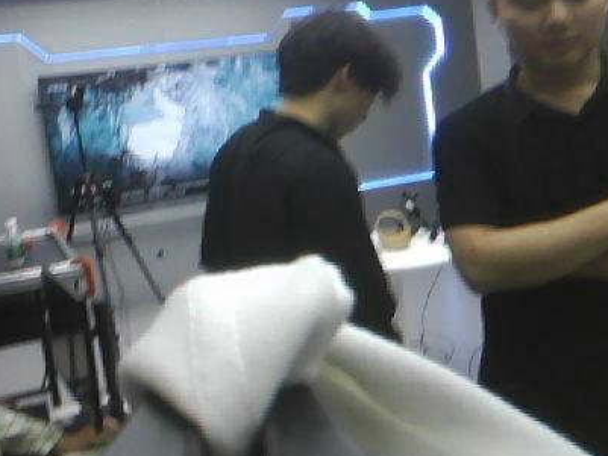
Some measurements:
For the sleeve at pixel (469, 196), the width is 3.0 inches.
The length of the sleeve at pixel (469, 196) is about 5.2 inches.
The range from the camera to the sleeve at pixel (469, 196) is 37.3 inches.
